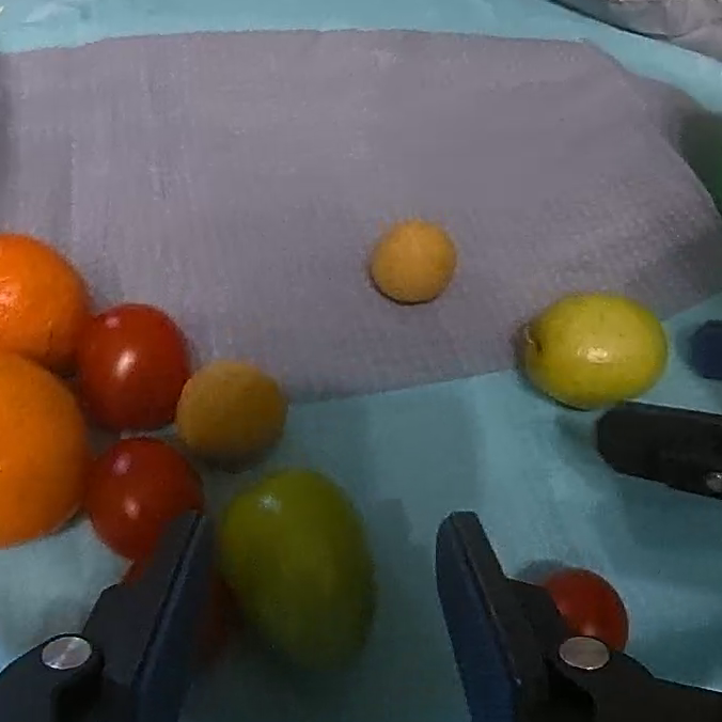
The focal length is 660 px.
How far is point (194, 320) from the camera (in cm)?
19.2
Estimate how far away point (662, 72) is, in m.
0.358
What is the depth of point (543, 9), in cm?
39.6
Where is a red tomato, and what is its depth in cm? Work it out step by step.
Pixel: (134, 357)
Edges: (77, 369), (190, 364)
Size in the image = √((190 − 77)² + (369 − 364)²) = 113 px
Physical size ≈ 2.8 cm
Depth = focal length × physical size / size in the image = 660 × 2.8 / 113 = 16.4 cm
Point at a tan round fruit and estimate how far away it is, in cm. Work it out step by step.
Pixel: (413, 261)
Edges: (370, 262), (456, 262)
Size in the image = 456 − 370 = 86 px
Physical size ≈ 2.7 cm
Depth = focal length × physical size / size in the image = 660 × 2.7 / 86 = 20.7 cm
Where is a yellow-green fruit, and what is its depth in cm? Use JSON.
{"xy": [597, 347], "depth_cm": 17.6}
